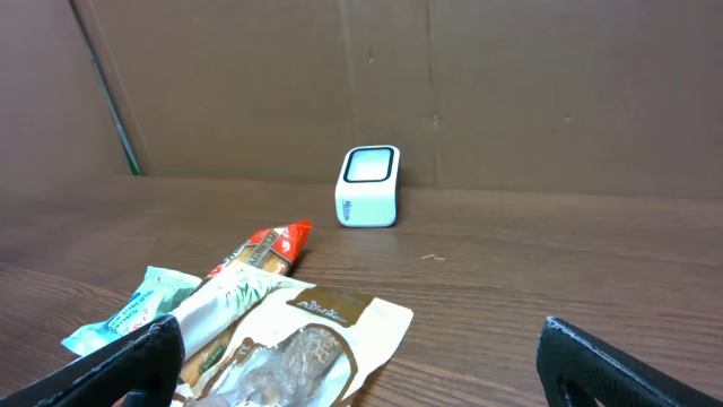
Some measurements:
Quick check: fingertips to the pouch at x=301, y=346, along the approach axis, how far? -> Close to 159 mm.
Using the camera on my hand, how far up or down is the pouch at x=301, y=346 from where I point? -> Roughly 169 mm down.
Which side of the fingers is the pouch at x=301, y=346 on, and how far over? -> About 50 mm to the left.
